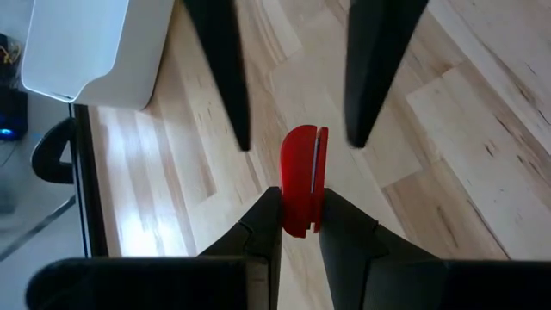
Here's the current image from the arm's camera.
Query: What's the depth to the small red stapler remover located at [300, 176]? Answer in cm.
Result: Around 9.5 centimeters.
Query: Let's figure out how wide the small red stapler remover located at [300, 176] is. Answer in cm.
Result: Around 1.5 centimeters.
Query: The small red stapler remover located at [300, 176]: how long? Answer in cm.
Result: Around 4.0 centimeters.
